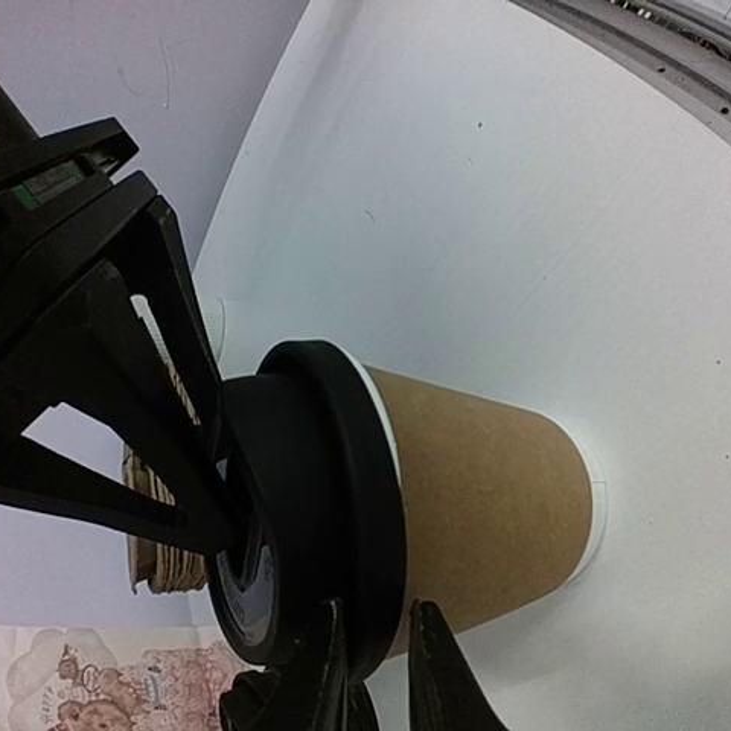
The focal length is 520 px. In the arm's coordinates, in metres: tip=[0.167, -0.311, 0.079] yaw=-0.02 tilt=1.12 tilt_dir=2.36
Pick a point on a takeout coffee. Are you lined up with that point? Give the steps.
Takeout coffee: pixel (482, 503)
Where the gripper would land, going straight down: (383, 624)
Offset right in the picture: about 0.003 m
Offset up in the picture: about 0.023 m
Picture right, in the arm's axes = (cos(yaw), sin(yaw)) = (cos(-0.02), sin(-0.02)) = (1.000, -0.020)
Picture up, in the arm's axes = (-sin(yaw), cos(yaw)) = (0.020, 1.000)
Move = offset right * picture right + offset up * picture up = 0.003 * (1.000, -0.020) + 0.023 * (0.020, 1.000) = (0.003, 0.023) m
Target = tip + move = (0.167, -0.311) + (0.003, 0.023) = (0.170, -0.288) m
Distance to move = sqrt(0.003^2 + 0.023^2) = 0.023 m
Lined up (within 0.02 m)? 0.023 >= 0.02, so no
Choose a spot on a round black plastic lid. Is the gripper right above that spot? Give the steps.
Round black plastic lid: pixel (322, 457)
Where the gripper would land, going straight down: (383, 624)
Offset right in the picture: about -0.002 m
Offset up in the picture: about 0.033 m
Picture right, in the arm's axes = (cos(yaw), sin(yaw)) = (cos(-0.02), sin(-0.02)) = (1.000, -0.020)
Picture up, in the arm's axes = (-sin(yaw), cos(yaw)) = (0.020, 1.000)
Move = offset right * picture right + offset up * picture up = -0.002 * (1.000, -0.020) + 0.033 * (0.020, 1.000) = (-0.001, 0.033) m
Target = tip + move = (0.167, -0.311) + (-0.001, 0.033) = (0.166, -0.278) m
Distance to move = sqrt((-0.001)^2 + 0.033^2) = 0.033 m
Lined up (within 0.02 m)? 0.033 >= 0.02, so no
